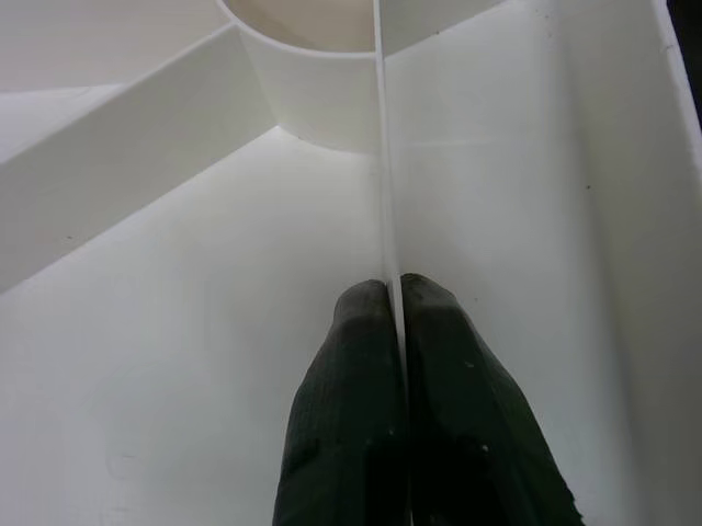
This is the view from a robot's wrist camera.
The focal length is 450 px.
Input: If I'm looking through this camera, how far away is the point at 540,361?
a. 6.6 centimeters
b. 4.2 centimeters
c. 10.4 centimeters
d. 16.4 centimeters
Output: c
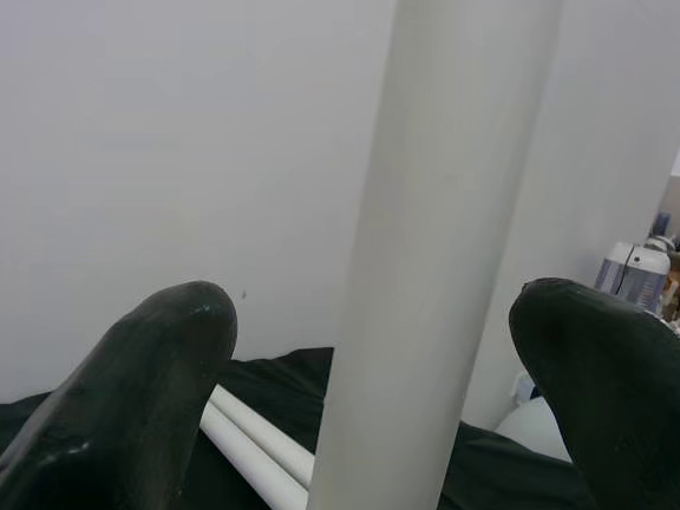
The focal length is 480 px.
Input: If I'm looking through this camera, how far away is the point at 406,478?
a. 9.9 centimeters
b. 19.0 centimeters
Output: a
